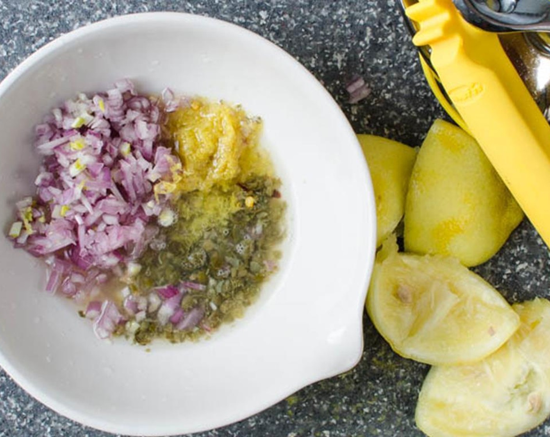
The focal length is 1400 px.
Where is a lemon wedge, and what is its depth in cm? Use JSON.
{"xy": [436, 308], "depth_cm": 61.8}
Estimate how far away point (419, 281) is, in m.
0.62
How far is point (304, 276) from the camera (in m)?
0.62
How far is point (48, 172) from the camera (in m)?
0.60
